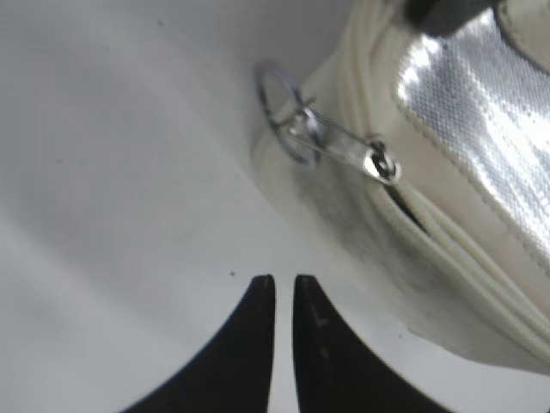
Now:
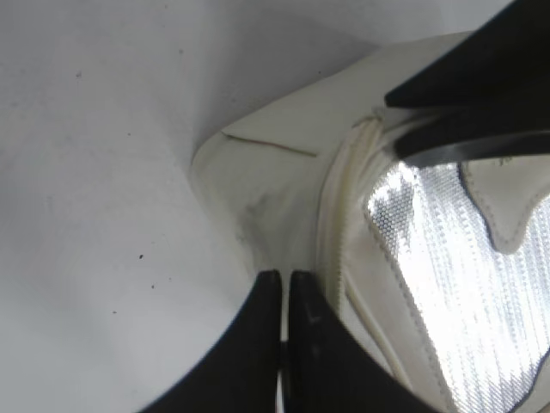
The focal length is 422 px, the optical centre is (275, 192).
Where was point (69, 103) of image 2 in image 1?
[121, 140]
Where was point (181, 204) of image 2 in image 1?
[249, 205]
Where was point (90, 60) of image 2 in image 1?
[129, 96]
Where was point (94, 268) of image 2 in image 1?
[185, 288]
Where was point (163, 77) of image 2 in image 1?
[197, 90]
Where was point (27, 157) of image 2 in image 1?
[99, 198]
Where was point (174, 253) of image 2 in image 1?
[256, 256]
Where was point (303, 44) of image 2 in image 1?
[324, 14]
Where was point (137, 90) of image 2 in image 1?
[177, 110]
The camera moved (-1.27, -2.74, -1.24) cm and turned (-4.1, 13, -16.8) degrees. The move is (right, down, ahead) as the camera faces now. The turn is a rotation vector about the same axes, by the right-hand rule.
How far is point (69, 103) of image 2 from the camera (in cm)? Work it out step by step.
Match in image 1: (121, 140)
Lens distortion: small
Corrected for the turn = (121, 140) rotated by (4.1, -13, 16.8) degrees = (29, 38)
Shift in y = 38 − 103 = -65 px
Pixels from centre = 38 − 192 = -154 px
Depth = (focal length × move down − pixels from centre × move ahead) ÷ shift = (422 × (-2.74) − (-154) × (-1.24)) ÷ (-65) = (-1156.28 − 190.96) ÷ (-65) = -1347.24 ÷ (-65) = 20.7 cm
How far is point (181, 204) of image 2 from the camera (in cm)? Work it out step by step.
Match in image 1: (249, 205)
Lens distortion: small
Corrected for the turn = (249, 205) rotated by (4.1, -13, 16.8) degrees = (153, 152)
Shift in y = 152 − 204 = -52 px
Pixels from centre = 152 − 192 = -40 px
Depth = (focal length × move down − pixels from centre × move ahead) ÷ shift = (422 × (-2.74) − (-40) × (-1.24)) ÷ (-52) = (-1156.28 − 49.6) ÷ (-52) = -1205.88 ÷ (-52) = 23.2 cm
